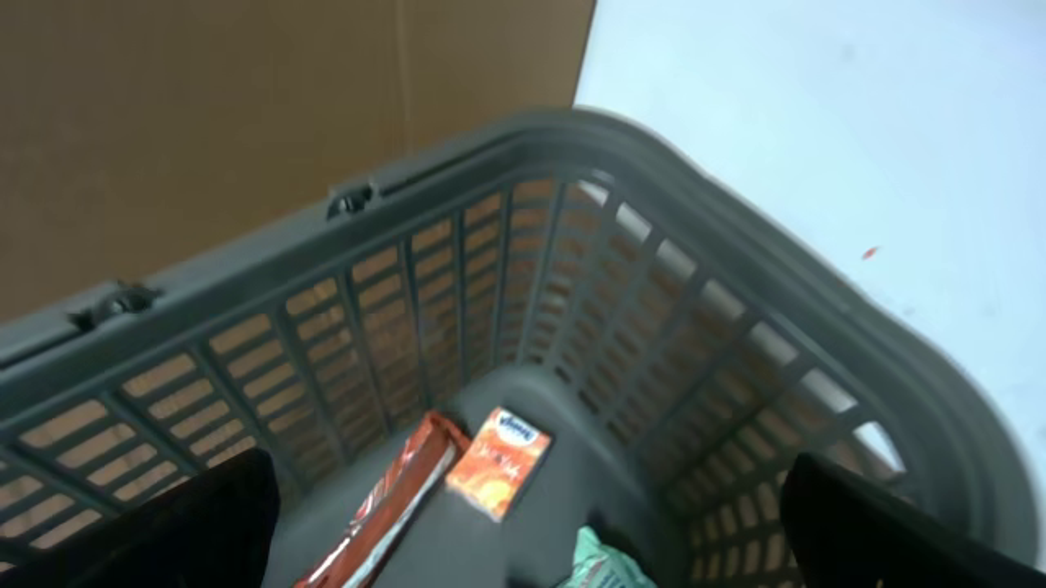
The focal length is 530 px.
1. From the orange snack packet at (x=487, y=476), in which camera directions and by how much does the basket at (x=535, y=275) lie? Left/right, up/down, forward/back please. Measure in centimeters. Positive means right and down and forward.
3.5, -15.0, -1.1
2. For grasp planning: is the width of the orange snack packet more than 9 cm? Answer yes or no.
no
